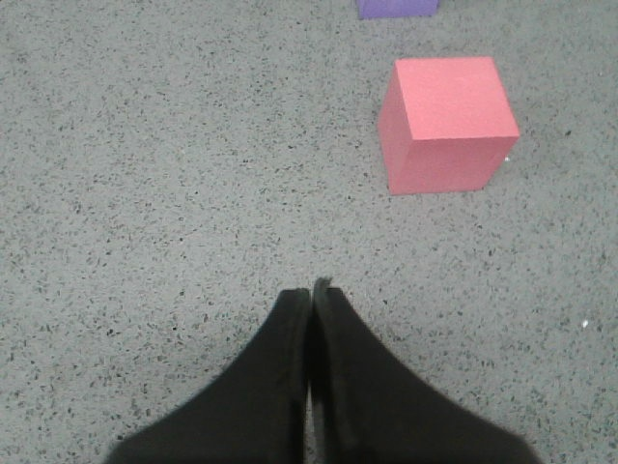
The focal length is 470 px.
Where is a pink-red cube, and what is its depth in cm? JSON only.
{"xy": [447, 126], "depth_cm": 25.7}
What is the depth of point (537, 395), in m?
0.246
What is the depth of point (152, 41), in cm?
35.3
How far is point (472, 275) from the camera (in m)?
0.277
